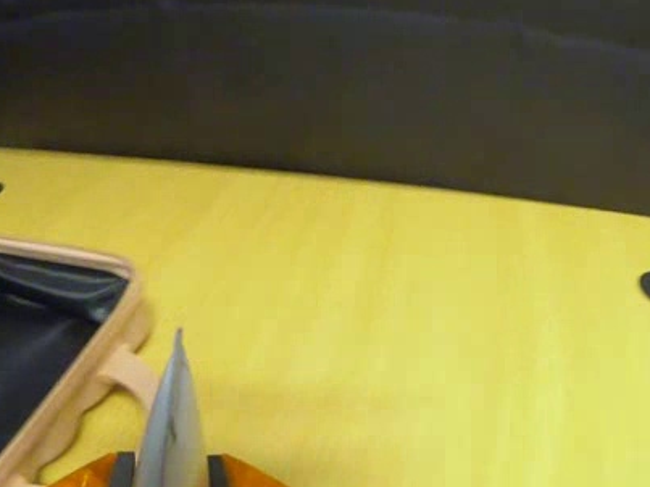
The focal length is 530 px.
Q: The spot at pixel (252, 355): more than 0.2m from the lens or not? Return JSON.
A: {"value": true}
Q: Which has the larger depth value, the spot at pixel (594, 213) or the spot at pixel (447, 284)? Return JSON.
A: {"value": "spot at pixel (594, 213)"}
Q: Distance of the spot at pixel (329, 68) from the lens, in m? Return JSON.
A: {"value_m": 0.498}
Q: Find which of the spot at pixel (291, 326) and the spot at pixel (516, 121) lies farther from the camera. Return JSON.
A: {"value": "spot at pixel (516, 121)"}
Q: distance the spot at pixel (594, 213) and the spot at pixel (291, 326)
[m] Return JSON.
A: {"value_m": 0.402}
